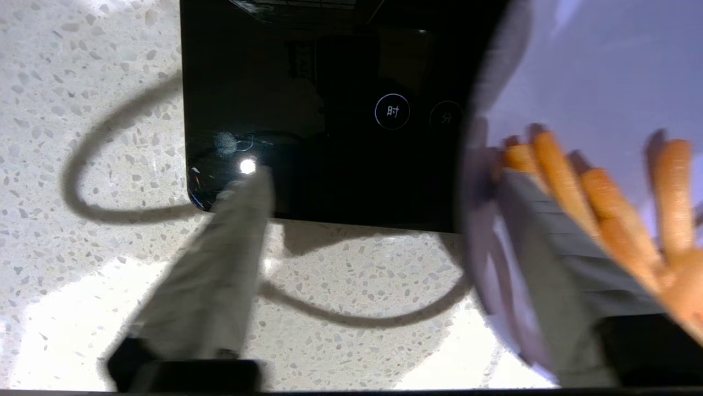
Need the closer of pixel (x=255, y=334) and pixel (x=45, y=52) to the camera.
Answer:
Pixel (x=45, y=52) sits closer.
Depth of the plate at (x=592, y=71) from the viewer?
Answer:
Approximately 12.2 cm.
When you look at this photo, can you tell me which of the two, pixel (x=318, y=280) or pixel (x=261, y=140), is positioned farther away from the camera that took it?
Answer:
Pixel (x=318, y=280), it's more distant.
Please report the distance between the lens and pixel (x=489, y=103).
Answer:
It's about 12.2 cm away.
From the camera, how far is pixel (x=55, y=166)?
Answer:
It's 12.6 cm away.
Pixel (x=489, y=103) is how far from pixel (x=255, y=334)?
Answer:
The distance is about 13.4 cm.
